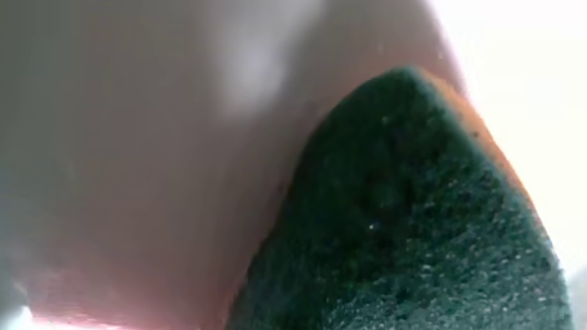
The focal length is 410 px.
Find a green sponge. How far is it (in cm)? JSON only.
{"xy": [469, 309], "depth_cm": 10.9}
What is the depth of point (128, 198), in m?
0.092
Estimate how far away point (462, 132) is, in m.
0.094
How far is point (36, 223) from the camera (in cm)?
9.2
